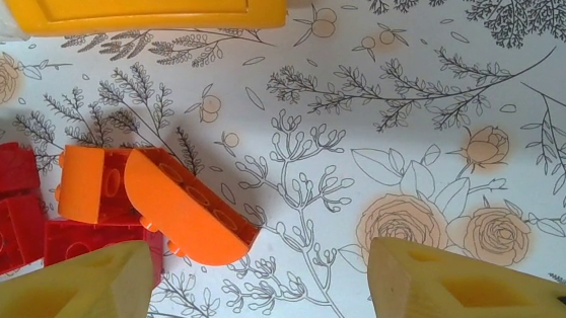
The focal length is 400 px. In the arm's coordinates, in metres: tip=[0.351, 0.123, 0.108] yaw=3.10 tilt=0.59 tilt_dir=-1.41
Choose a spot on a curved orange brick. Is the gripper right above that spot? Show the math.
Curved orange brick: pixel (187, 214)
Spot straight below the gripper: (285, 210)
Error right in the picture ~ -0.038 m
Error up in the picture ~ 0.002 m
Picture right, in the arm's axes = (cos(yaw), sin(yaw)) = (cos(3.10), sin(3.10)) = (-0.999, 0.042)
Picture up, in the arm's axes = (-sin(yaw), cos(yaw)) = (-0.042, -0.999)
Move = error right * picture right + error up * picture up = -0.038 * (-0.999, 0.042) + 0.002 * (-0.042, -0.999) = (0.038, -0.004) m
New position = tip + move = (0.351, 0.123) + (0.038, -0.004) = (0.389, 0.119) m
Distance to move = sqrt(0.038**2 + (-0.004)**2) = 0.038 m
Lined up (within 0.02 m)? 0.038 >= 0.02, so no
